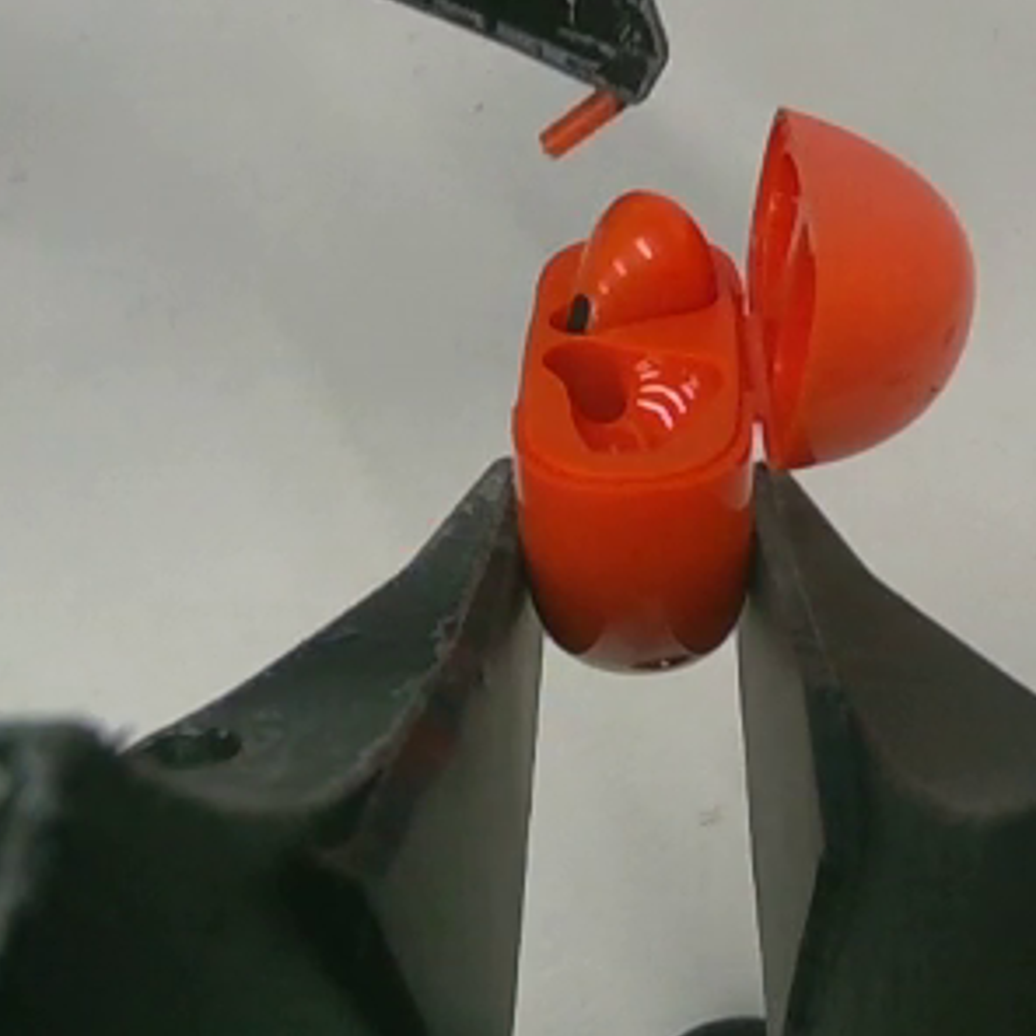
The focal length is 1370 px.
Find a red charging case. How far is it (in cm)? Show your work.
Location: (663, 355)
Edges: (530, 571), (892, 158)
Apparent span = √((892 − 530)² + (571 − 158)²) = 549 px
Physical span ≈ 4.7 cm
Distance from the camera = focal length × physical span / apparent span = 1370 × 4.7 / 549 = 11.7 cm
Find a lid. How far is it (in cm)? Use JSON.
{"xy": [855, 260], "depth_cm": 10.7}
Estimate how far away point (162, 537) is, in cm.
36.7
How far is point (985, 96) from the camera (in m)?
0.47
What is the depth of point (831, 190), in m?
0.11
